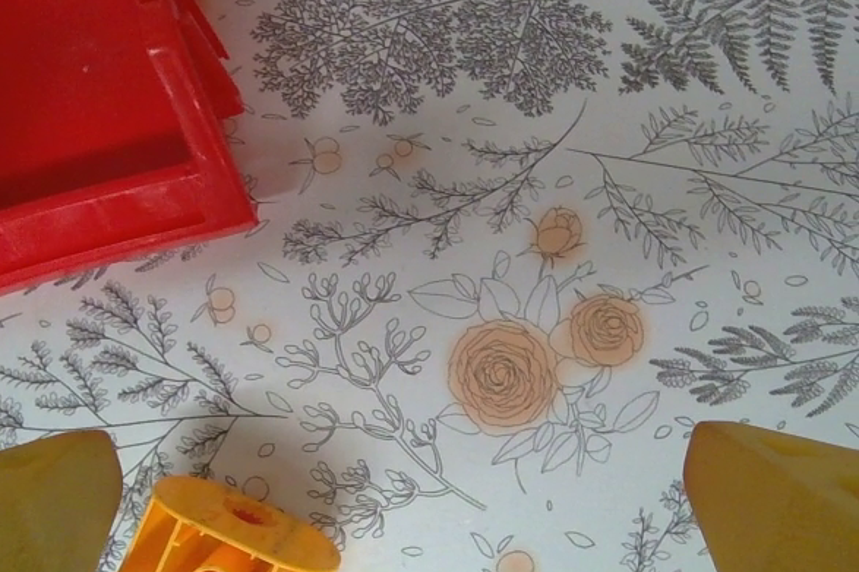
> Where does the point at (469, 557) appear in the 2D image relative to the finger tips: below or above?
below
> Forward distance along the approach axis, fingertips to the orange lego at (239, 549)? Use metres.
about 0.046 metres
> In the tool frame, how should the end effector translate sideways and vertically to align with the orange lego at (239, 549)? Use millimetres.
left by 48 millimetres, down by 85 millimetres
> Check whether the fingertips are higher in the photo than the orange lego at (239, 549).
yes
